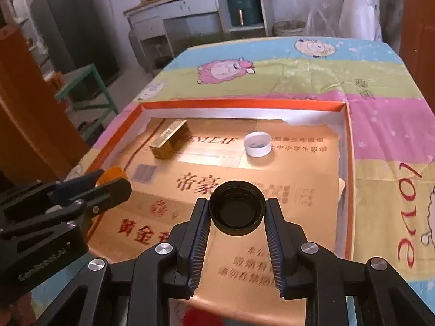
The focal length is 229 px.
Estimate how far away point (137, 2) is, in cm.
196.7
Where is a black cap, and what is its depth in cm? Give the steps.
Position in the image: (238, 211)
Edge pixels: (237, 180), (237, 236)
Size in the image = 236 - 180 = 56 px
Physical size ≈ 3.1 cm
Distance from the camera = focal length * physical size / size in the image = 229 * 3.1 / 56 = 12.7 cm
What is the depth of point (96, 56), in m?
2.158
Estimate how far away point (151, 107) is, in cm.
33.7
